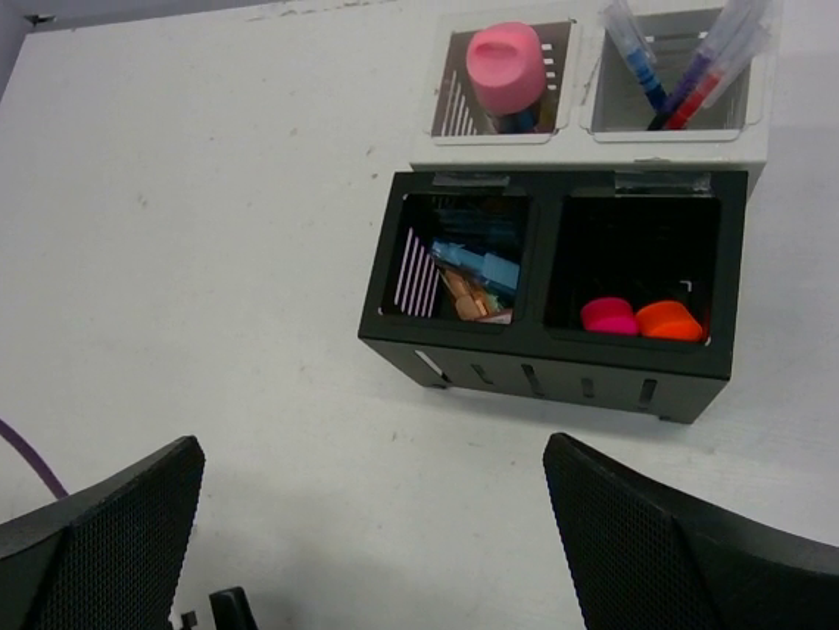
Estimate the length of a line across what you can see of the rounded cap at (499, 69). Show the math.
Actual size ≈ 4.1 cm
Opposite edges: (469, 76), (543, 61)
Size in pixels = √((543 - 469)² + (76 - 61)²) = 76 px
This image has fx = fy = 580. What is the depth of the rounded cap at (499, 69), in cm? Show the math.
Distance from the camera = focal length × actual size / size in pixels = 580 × 4.1 / 76 = 31.3 cm
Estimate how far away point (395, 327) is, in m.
0.324
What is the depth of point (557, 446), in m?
0.142
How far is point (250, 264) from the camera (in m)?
0.537
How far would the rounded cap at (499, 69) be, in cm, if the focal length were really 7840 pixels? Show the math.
Distance from the camera = focal length × actual size / size in pixels = 7840 × 4.1 / 76 = 422.9 cm
